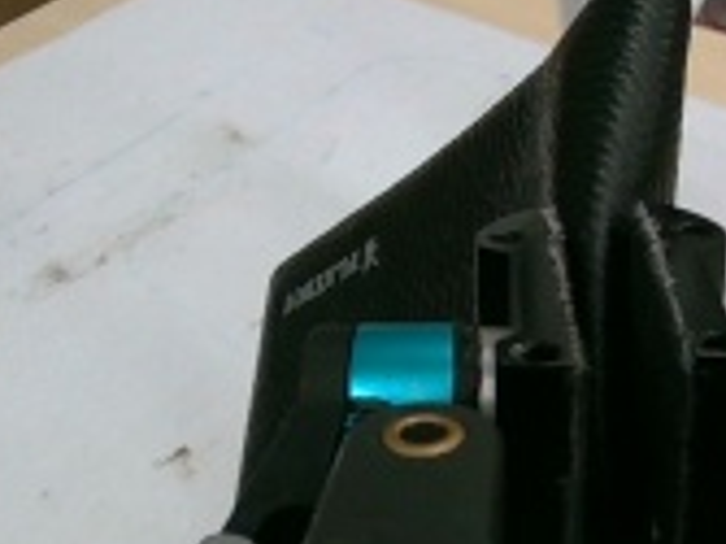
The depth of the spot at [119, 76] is 50.7 centimeters.
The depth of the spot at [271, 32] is 50.6 centimeters.
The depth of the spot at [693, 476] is 8.5 centimeters.
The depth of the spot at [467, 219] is 13.4 centimeters.
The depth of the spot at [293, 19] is 51.2 centimeters.
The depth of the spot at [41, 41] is 57.8 centimeters.
